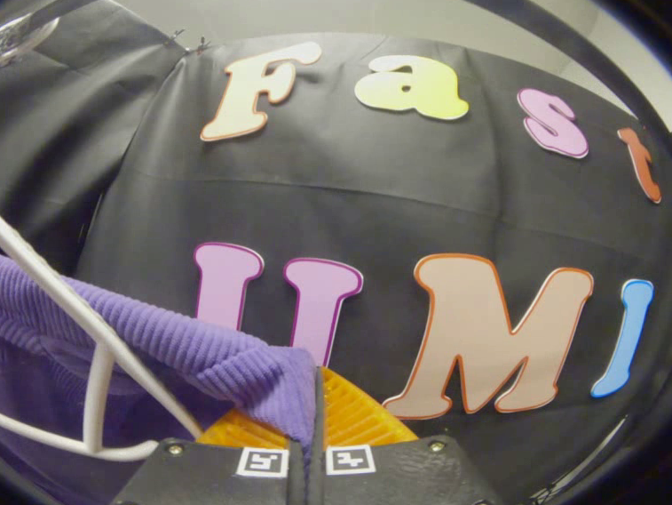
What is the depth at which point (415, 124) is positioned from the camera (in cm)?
48.0

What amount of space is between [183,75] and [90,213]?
0.575m

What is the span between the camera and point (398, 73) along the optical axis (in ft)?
1.723

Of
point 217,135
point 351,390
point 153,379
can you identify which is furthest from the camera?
point 217,135

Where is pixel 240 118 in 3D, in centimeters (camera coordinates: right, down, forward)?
(-20.3, -33.6, 53.3)

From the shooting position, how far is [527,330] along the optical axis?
36.5 centimetres

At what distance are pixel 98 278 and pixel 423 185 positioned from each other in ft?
2.343

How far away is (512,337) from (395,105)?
20.79 inches

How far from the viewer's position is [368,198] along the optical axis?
0.443m

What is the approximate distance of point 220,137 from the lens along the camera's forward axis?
52.6 cm

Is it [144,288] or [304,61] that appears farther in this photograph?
[304,61]

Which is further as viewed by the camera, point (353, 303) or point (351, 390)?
point (353, 303)

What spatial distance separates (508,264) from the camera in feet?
1.291

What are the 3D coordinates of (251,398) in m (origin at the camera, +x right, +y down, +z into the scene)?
(-0.031, 0.065, 0.094)

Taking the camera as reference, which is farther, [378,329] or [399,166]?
[399,166]

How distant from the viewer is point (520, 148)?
45.3 centimetres

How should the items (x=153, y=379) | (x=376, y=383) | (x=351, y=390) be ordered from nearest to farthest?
(x=153, y=379), (x=351, y=390), (x=376, y=383)

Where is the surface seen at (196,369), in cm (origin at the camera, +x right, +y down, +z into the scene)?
(-5.1, 5.1, 8.9)

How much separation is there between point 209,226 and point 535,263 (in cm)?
57.7

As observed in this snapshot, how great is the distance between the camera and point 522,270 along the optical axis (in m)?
0.388

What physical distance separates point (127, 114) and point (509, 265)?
37.06 inches

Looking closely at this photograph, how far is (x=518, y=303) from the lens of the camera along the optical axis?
37.6 cm

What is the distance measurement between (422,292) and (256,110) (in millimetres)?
534
